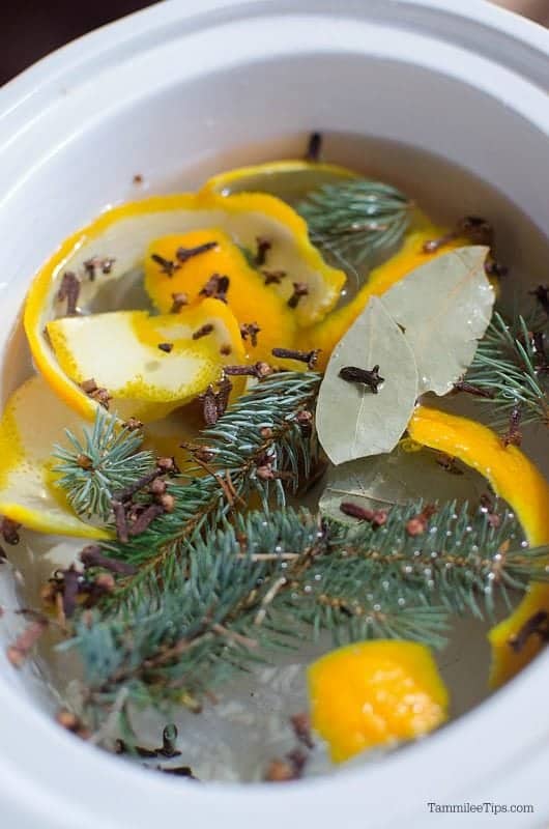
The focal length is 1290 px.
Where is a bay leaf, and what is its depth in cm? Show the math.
Position in the image: (357, 402)
Edge pixels: (347, 460), (384, 309)
Apparent size = √((384 − 347)² + (460 − 309)²) = 155 px
Physical size ≈ 5.1 cm
Distance = focal length × physical size / apparent size = 1290 × 5.1 / 155 = 42.4 cm
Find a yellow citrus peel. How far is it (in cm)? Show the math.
Position in the image: (133, 249)
Edge pixels: (27, 302), (304, 230)
Apparent size = √((304 − 27)² + (302 − 230)²) = 286 px
Physical size ≈ 10.6 cm
Distance = focal length × physical size / apparent size = 1290 × 10.6 / 286 = 47.8 cm
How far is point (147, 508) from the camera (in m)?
0.40
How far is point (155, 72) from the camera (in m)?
0.46
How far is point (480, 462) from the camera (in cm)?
41.2
